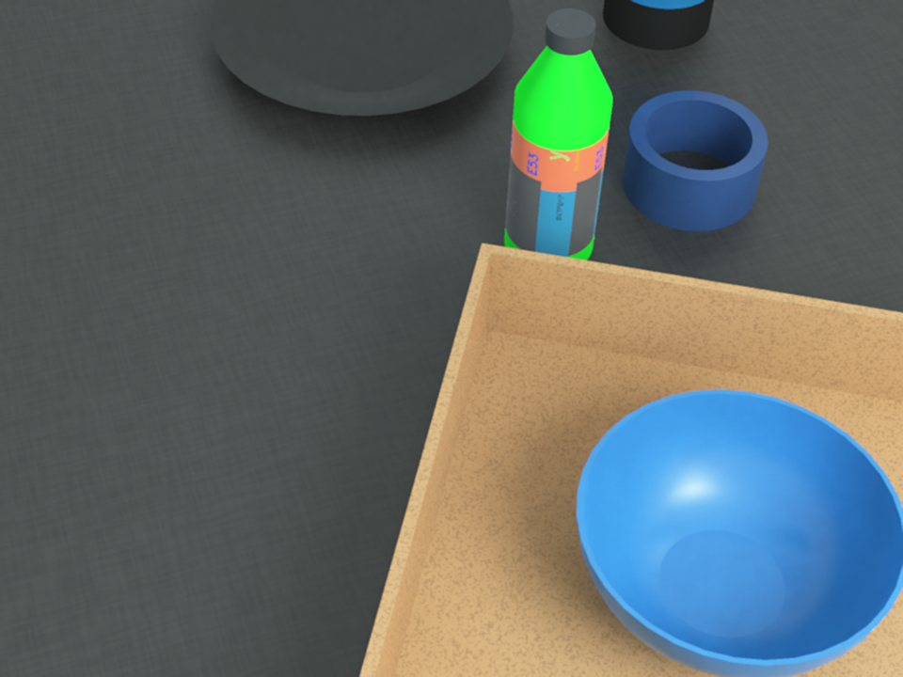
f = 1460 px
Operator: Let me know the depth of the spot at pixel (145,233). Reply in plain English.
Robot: The depth is 101.7cm.
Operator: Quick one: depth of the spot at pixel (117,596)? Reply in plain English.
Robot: Looks like 82.3cm.
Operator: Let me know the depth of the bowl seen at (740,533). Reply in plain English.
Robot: I'd say 85.3cm.
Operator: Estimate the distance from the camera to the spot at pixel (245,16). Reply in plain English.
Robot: 116.3cm.
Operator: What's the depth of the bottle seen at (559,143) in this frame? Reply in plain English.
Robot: 91.3cm, roughly.
